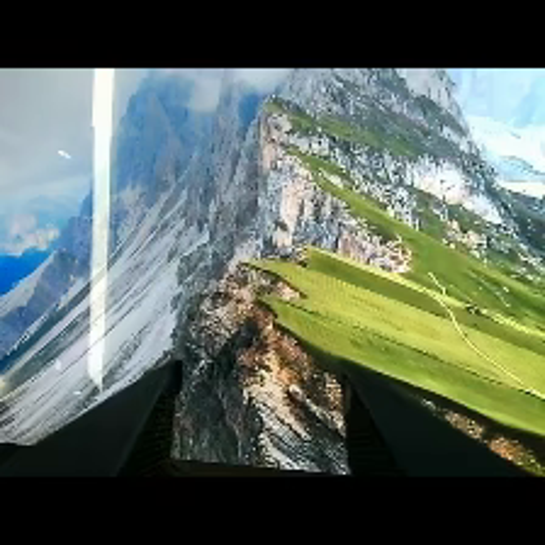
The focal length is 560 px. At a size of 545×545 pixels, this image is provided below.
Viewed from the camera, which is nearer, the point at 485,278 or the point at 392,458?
the point at 392,458

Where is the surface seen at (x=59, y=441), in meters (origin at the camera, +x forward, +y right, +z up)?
(0.112, -0.036, -0.028)

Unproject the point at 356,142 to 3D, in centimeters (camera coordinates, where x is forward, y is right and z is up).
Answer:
(66.4, 14.1, 19.1)

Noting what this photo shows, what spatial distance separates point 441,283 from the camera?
59.8cm

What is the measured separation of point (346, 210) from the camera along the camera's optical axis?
0.659 meters

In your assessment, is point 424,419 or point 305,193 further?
point 305,193

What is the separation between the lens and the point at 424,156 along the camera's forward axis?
2.054 ft

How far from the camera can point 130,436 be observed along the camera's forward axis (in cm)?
11.9

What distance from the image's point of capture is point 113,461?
11.0 centimetres

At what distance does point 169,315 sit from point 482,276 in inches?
15.27

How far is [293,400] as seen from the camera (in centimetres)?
64.8

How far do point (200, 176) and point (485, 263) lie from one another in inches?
14.69

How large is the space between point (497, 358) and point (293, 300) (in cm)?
23.2

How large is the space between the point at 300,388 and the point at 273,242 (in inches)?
7.25

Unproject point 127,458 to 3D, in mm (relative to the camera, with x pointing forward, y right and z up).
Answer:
(119, -23, -33)

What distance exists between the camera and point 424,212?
619 mm

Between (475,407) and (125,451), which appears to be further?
(475,407)

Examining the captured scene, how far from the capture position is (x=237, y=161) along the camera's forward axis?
0.731 metres

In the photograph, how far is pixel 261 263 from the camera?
0.700m

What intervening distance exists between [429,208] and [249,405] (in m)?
0.308

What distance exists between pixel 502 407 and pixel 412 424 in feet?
1.602
